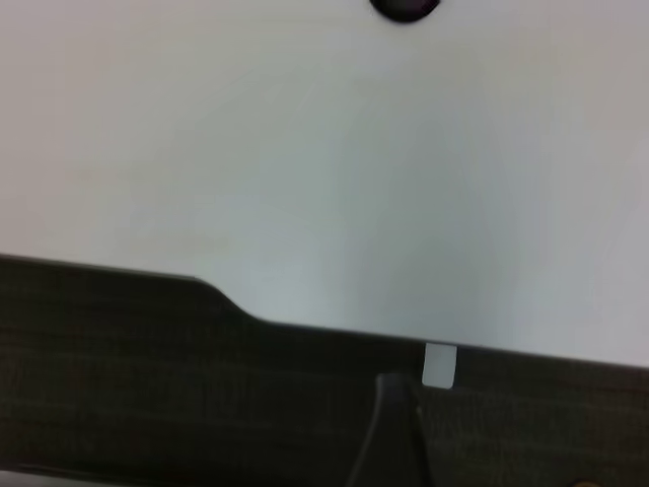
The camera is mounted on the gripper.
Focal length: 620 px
**Depth of point (x=293, y=396) from the viewer? Give it in inches. Just the number.**
53.0

**Check which of point (x=527, y=44) and point (x=79, y=414) is farther from the camera.**
point (x=79, y=414)

**At what distance from the camera does point (x=374, y=263) appear? Give it in inches. Just the number.**
18.1

**What is the distance between the camera and point (x=382, y=118)? Give it in inches. Just the number.**
18.9

**How far does point (x=169, y=30) sit from point (x=527, y=44)? Give it in inches. Just the number.**
11.2

**please estimate depth for point (x=607, y=249)
Give it in inches. Just the number.**
18.2

**Please report the distance between the lens and point (x=169, y=30). Give it in inches. Just the number.**
19.4

